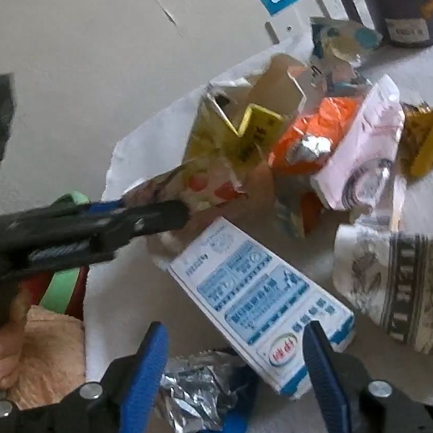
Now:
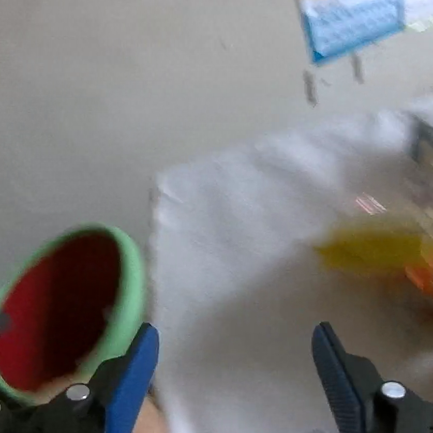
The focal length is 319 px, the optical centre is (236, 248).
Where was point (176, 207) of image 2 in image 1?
[121, 163]
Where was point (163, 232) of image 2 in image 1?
[110, 186]
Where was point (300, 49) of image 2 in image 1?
[254, 3]
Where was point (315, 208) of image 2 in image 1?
hidden
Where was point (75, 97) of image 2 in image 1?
[44, 95]
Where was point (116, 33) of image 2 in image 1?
[65, 34]
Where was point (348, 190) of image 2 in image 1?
hidden
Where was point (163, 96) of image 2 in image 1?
[122, 76]
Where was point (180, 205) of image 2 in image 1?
[125, 160]
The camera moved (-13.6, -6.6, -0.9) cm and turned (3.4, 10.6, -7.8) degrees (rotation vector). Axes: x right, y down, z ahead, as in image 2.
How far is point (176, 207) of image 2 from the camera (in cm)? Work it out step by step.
Same point in image 1: (121, 163)
Lens distortion: too large to triangulate
Estimated depth ≈ 38.0 cm
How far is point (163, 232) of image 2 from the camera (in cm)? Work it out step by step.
Same point in image 1: (110, 186)
Lens distortion: too large to triangulate
Estimated depth ≈ 36.3 cm
